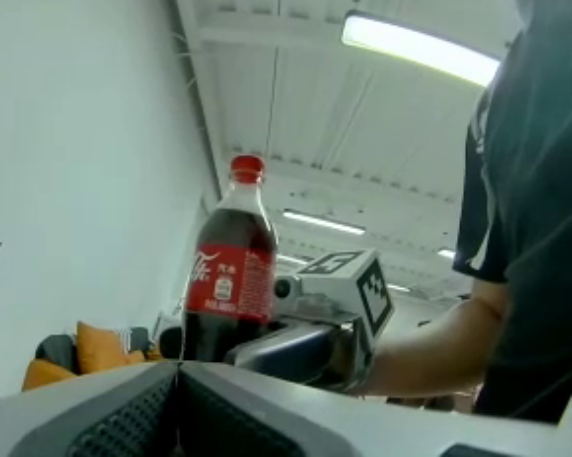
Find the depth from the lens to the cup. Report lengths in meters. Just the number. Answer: Not in view
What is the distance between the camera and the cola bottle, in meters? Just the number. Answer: 0.19
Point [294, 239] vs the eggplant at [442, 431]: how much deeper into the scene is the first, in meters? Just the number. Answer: Not found
